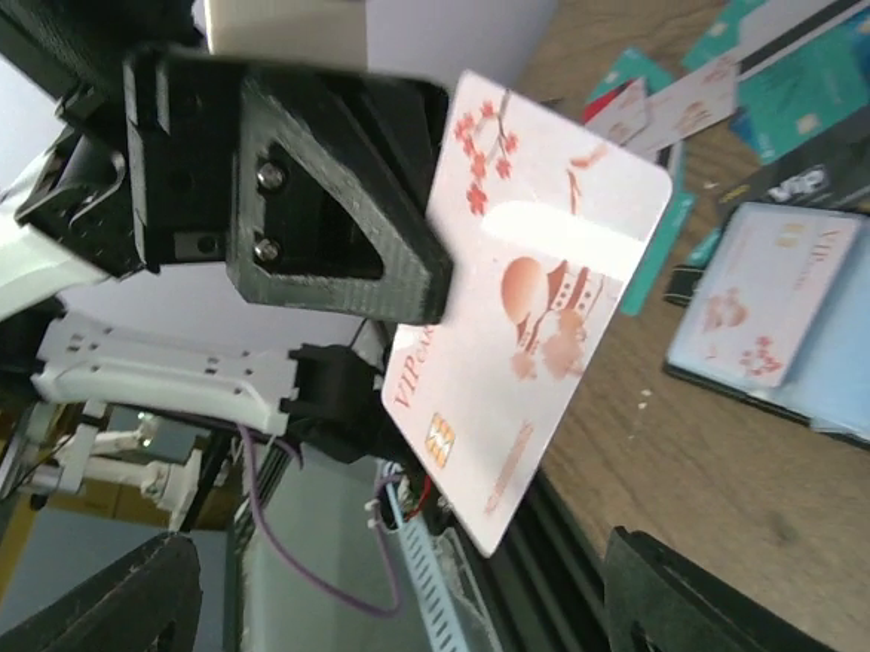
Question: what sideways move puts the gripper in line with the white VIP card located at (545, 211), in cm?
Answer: Something like 2.4 cm to the right.

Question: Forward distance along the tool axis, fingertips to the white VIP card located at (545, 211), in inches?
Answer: Approximately 1.2 in.

